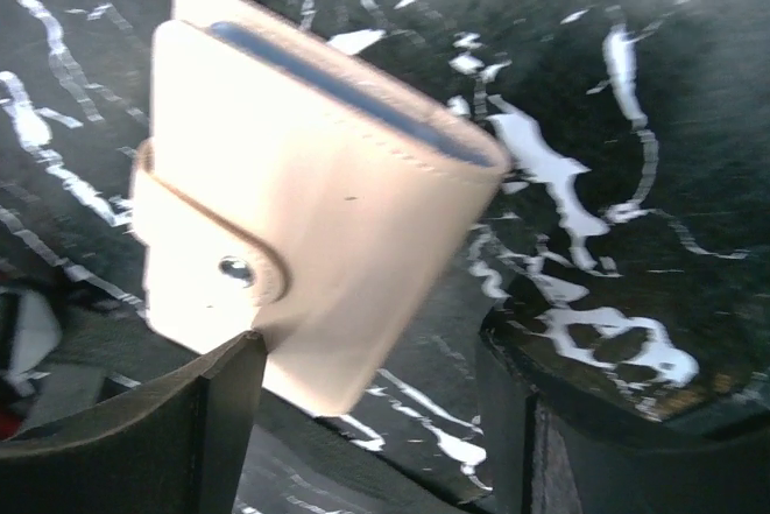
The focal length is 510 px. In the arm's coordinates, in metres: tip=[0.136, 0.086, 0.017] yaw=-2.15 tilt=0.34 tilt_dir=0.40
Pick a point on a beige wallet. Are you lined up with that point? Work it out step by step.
Beige wallet: at (315, 181)
Spot straight below the gripper: (366, 344)
Offset right in the picture ~ -0.007 m
Offset up in the picture ~ 0.056 m
Picture right, in the arm's axes = (cos(yaw), sin(yaw)) = (cos(-2.15), sin(-2.15)) = (-0.547, -0.837)
Picture up, in the arm's axes = (-sin(yaw), cos(yaw)) = (0.837, -0.547)
Move = offset right * picture right + offset up * picture up = -0.007 * (-0.547, -0.837) + 0.056 * (0.837, -0.547) = (0.051, -0.025) m
New position = tip + move = (0.136, 0.086) + (0.051, -0.025) = (0.187, 0.061) m
Distance to move = sqrt(0.051**2 + (-0.025)**2) = 0.057 m
Lined up (within 0.02 m)? 0.057 >= 0.02, so no
